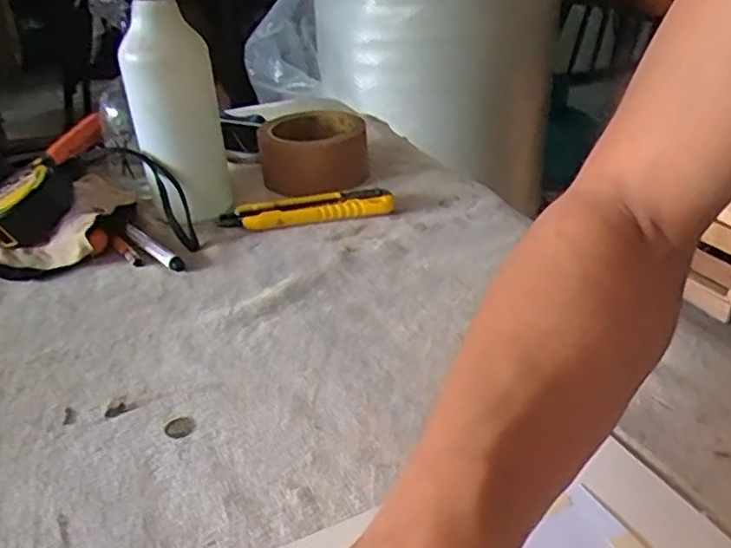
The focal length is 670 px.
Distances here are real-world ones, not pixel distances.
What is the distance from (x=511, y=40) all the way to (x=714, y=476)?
148.3cm

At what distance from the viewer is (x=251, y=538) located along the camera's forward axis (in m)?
0.29

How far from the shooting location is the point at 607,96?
93.52 inches

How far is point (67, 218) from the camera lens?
20.56 inches

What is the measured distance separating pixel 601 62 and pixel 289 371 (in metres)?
2.29

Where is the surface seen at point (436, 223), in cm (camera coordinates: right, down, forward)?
(5.8, -4.1, 54.6)

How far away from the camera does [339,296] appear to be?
1.519 ft

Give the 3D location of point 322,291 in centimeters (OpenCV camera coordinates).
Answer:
(-3.0, 1.2, 46.7)

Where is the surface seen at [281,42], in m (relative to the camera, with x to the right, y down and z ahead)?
(-0.237, -0.651, 1.882)

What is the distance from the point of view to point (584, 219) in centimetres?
28.6

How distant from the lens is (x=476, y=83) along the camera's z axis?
155.3 cm

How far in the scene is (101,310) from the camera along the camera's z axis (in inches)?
18.14

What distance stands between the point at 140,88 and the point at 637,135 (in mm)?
374

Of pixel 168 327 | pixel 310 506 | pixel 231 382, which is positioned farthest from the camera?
pixel 168 327

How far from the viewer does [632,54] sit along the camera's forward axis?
2.40 metres

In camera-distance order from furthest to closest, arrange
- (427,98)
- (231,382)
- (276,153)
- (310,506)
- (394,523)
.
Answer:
(427,98) > (276,153) > (231,382) > (310,506) > (394,523)

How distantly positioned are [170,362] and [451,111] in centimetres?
125.1

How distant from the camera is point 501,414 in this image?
229 mm

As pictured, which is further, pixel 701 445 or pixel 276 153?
pixel 276 153

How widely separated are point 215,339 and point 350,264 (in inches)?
4.88

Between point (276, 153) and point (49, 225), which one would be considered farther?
point (276, 153)

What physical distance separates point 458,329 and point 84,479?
227 mm

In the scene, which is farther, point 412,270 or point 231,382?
point 412,270
